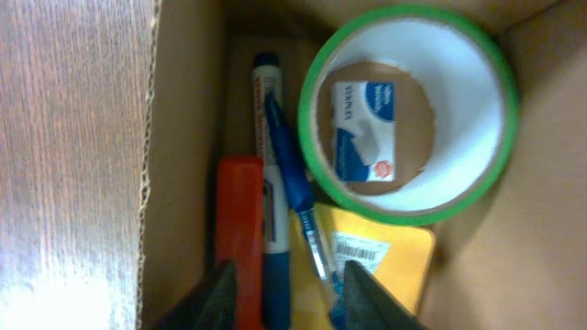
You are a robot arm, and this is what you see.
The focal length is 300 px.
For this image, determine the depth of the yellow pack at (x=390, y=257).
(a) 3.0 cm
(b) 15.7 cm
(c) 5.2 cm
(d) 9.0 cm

b

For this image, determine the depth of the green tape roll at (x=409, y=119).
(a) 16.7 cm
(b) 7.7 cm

a

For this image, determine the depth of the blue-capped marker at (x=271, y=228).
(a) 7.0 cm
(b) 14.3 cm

b

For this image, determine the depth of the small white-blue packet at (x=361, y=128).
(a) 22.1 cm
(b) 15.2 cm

b

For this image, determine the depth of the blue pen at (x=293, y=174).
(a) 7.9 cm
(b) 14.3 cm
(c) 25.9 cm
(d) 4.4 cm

b

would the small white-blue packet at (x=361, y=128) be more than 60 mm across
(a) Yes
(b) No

b

